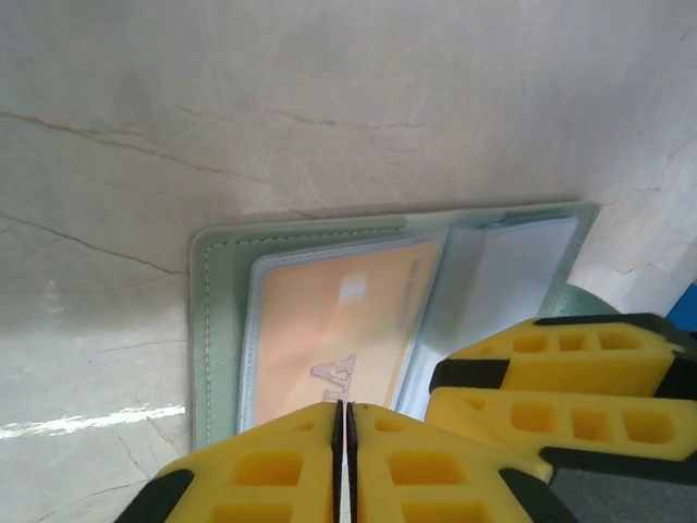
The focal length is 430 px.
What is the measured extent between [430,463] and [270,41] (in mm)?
81

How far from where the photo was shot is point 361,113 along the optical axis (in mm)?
100

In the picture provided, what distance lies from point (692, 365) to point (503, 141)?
0.078 m

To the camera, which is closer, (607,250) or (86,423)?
(86,423)

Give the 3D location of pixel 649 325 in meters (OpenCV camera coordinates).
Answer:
(0.091, 0.018, 0.125)

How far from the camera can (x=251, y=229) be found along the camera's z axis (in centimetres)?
9.9

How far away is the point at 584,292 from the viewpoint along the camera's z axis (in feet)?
0.659

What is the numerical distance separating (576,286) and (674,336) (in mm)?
86

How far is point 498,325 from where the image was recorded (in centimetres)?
16.8

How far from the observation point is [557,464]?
0.089 m

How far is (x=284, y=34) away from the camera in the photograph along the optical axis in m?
0.082

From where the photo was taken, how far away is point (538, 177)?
0.149 meters

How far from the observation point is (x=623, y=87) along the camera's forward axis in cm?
14.9

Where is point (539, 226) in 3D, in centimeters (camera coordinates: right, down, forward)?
(7.1, -1.3, 15.3)

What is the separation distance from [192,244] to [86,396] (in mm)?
44

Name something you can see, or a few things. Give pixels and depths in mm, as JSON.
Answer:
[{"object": "orange card", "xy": [327, 316], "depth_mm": 124}, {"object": "card holder", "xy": [218, 327], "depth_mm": 108}]

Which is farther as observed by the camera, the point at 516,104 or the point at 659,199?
the point at 659,199

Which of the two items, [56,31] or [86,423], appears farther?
[86,423]
